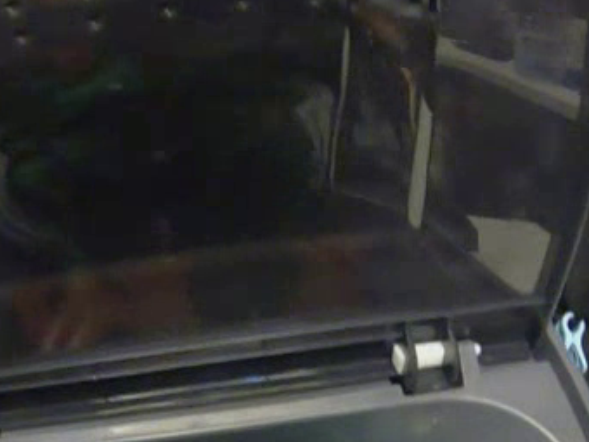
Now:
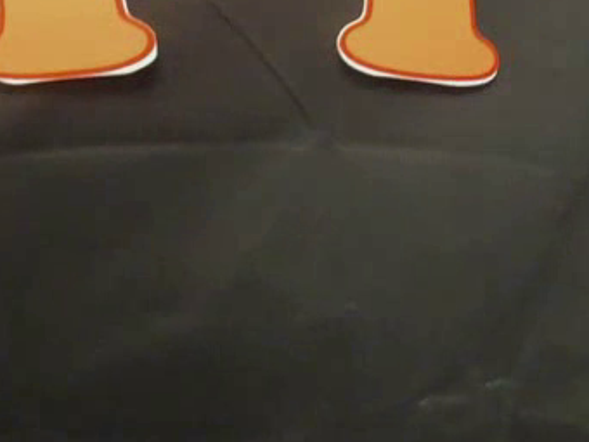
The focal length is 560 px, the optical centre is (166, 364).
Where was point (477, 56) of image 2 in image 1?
out of view
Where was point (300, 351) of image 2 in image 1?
hidden
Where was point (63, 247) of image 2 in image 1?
out of view
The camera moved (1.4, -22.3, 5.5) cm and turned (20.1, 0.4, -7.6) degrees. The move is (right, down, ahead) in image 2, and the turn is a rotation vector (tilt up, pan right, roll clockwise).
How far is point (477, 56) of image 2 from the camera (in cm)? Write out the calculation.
In image 1: out of view, so can't triangulate
Depth ~ 39.3 cm
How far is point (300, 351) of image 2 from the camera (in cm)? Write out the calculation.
In image 1: hidden, so can't triangulate
Depth ~ 59.1 cm
